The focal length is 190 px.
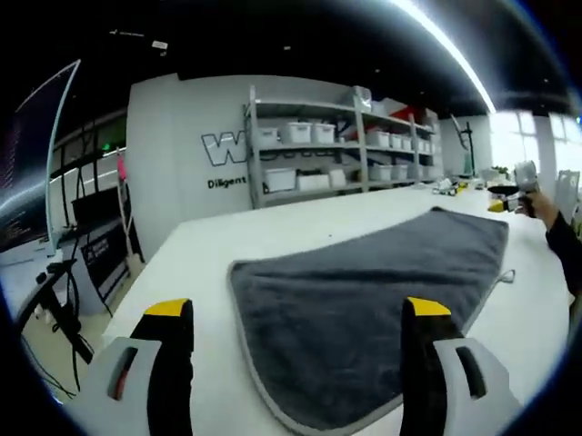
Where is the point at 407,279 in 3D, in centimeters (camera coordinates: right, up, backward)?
(16.8, -9.2, -24.0)

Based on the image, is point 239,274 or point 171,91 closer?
point 239,274

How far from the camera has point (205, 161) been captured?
2.319m

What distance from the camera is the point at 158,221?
206.8cm

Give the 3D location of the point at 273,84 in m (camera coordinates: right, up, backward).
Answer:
(-0.326, 2.080, -2.485)

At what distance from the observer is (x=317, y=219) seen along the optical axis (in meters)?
0.675

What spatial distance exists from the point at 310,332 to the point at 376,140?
318.9cm

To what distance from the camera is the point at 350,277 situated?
0.274 metres

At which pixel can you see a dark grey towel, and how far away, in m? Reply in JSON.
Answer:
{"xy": [364, 291], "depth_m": 0.233}

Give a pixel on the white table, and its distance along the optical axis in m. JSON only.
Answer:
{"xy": [245, 232], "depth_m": 0.602}

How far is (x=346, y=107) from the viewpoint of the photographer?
229.4 centimetres

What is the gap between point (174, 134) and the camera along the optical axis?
204.0 centimetres

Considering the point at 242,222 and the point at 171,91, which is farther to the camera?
the point at 171,91

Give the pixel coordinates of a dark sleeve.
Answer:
[564,245]

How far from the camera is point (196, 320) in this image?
20.4 centimetres

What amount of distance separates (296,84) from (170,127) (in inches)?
80.14

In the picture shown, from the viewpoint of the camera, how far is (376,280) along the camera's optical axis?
0.255 m

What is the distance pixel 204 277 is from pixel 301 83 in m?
3.313

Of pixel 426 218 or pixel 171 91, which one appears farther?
pixel 171 91

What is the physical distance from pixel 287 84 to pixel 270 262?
3.137 metres
